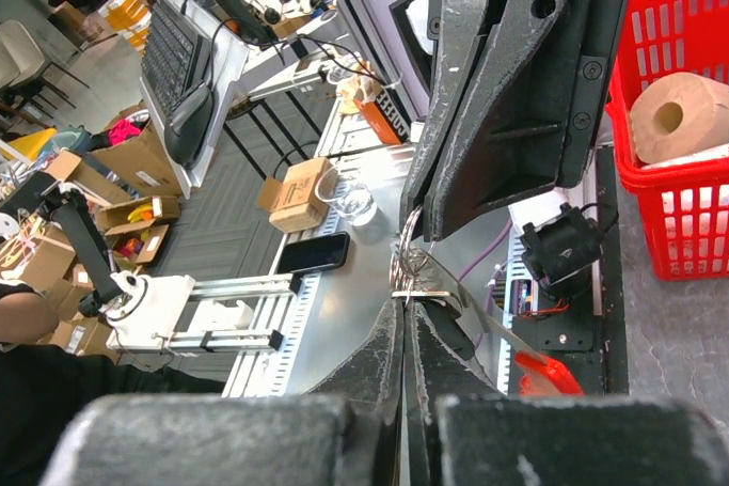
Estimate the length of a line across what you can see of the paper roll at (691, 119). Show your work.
Real size ≈ 9.9 cm
Opposite edges: (679, 73), (699, 150)
Apparent size = √((699 - 679)² + (150 - 73)²) = 80 px
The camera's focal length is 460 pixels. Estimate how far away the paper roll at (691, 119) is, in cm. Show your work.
Distance = focal length × real size / apparent size = 460 × 9.9 / 80 = 56.9 cm
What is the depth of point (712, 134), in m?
0.547
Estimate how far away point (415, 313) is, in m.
0.129
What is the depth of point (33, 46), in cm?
433.5
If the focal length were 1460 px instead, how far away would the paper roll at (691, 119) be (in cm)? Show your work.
Distance = focal length × real size / apparent size = 1460 × 9.9 / 80 = 180.7 cm
